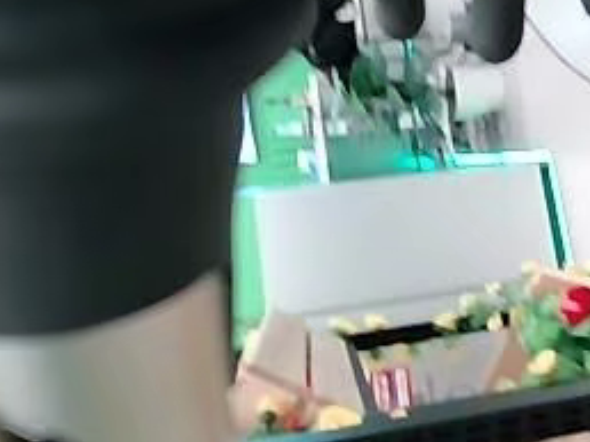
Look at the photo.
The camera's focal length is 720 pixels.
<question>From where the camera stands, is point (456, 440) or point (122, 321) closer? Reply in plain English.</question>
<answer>In the depth comparison of point (456, 440) and point (122, 321), the closer one is point (122, 321).</answer>
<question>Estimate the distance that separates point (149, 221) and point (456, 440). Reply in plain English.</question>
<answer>Straight-line distance, point (149, 221) to point (456, 440): 54.1 centimetres.</answer>
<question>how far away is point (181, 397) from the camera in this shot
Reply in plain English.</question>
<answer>The z-distance from the camera to point (181, 397) is 8.2 centimetres.</answer>
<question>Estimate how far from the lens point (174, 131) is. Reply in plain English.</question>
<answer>The z-distance from the camera to point (174, 131) is 6.4 centimetres.</answer>
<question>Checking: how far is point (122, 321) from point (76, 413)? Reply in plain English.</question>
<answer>Measured in 3D, the distance from point (122, 321) to point (76, 413) is 1.3 centimetres.</answer>
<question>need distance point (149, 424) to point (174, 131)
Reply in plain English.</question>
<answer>The real-world distance between point (149, 424) and point (174, 131) is approximately 3.4 centimetres.</answer>
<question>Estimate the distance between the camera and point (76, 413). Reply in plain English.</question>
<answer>The distance from the camera to point (76, 413) comes out to 7.8 centimetres.</answer>
